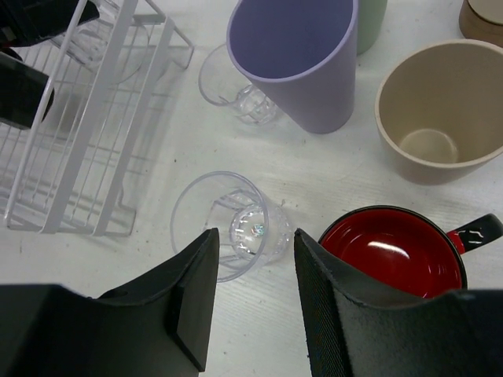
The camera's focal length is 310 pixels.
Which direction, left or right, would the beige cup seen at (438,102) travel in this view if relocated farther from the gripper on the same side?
right
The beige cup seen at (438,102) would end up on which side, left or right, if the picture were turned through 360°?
right
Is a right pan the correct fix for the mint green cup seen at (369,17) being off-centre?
yes
